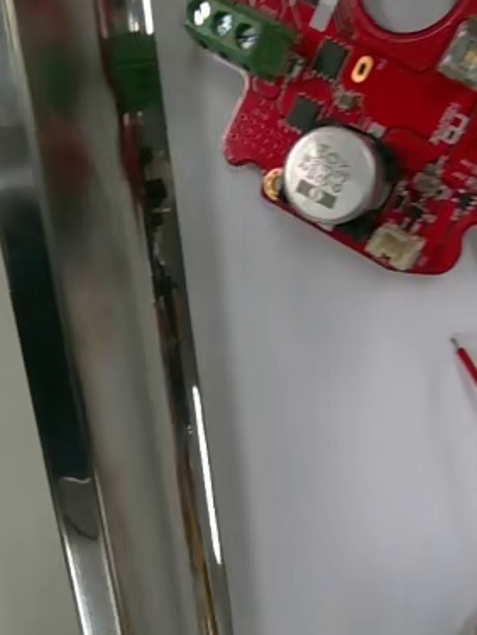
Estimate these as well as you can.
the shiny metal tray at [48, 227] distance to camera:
12 cm
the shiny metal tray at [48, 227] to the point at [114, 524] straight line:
6 cm
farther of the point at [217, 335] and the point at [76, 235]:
The point at [217, 335]
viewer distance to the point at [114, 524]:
14 cm
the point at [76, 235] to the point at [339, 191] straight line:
5 cm
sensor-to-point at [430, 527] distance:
15 cm
